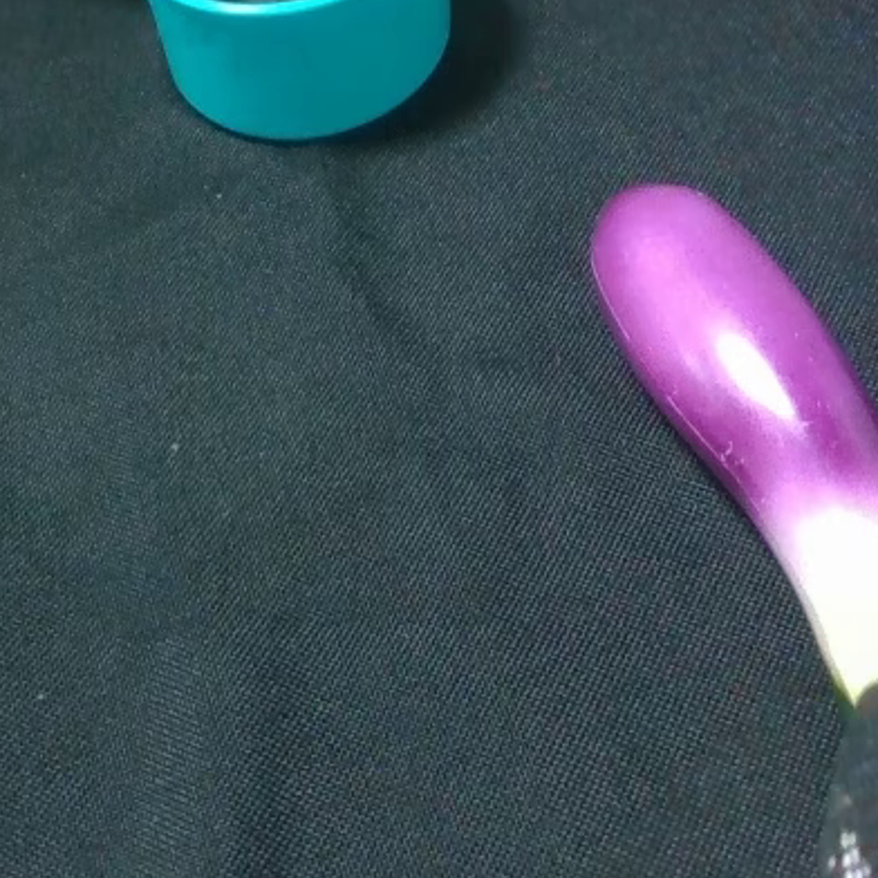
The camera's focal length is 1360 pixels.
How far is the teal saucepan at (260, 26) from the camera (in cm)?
48.2
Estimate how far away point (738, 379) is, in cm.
36.8
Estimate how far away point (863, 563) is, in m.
0.349
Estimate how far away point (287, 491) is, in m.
0.414
